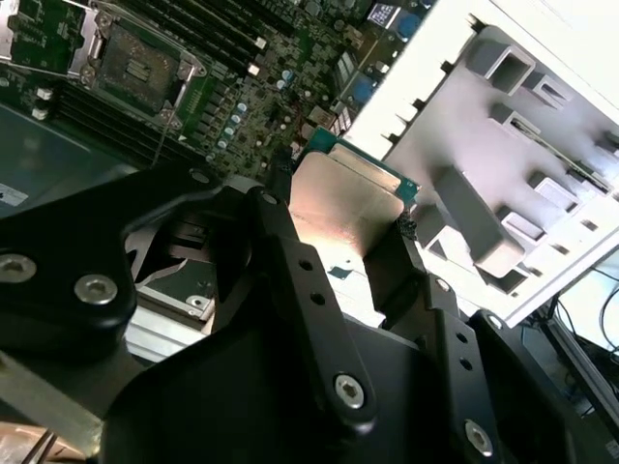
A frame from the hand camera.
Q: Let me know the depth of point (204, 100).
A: about 34.5 centimetres
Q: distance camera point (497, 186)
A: about 40.2 centimetres
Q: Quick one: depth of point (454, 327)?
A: about 9.6 centimetres
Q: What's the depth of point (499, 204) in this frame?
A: about 41.4 centimetres
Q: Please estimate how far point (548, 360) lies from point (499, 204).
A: about 178.5 centimetres
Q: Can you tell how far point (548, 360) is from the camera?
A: about 179.4 centimetres
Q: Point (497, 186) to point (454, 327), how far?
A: about 35.5 centimetres
